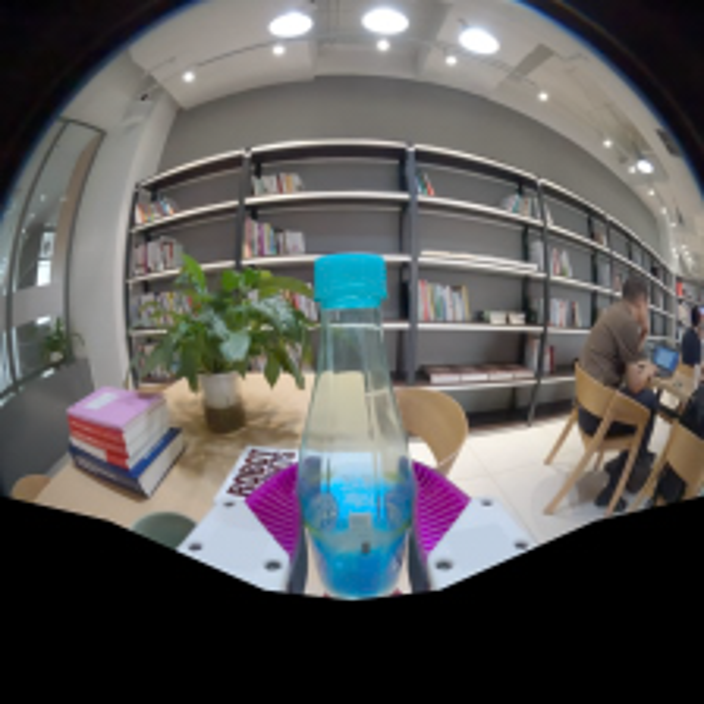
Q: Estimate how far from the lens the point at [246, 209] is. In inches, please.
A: 64.4
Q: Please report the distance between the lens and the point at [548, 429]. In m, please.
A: 1.769
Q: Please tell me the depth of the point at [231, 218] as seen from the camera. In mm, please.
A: 1726
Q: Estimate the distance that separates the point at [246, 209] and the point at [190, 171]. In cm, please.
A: 63.3
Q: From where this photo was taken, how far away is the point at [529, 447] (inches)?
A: 61.8
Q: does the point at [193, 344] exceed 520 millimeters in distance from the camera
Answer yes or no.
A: No
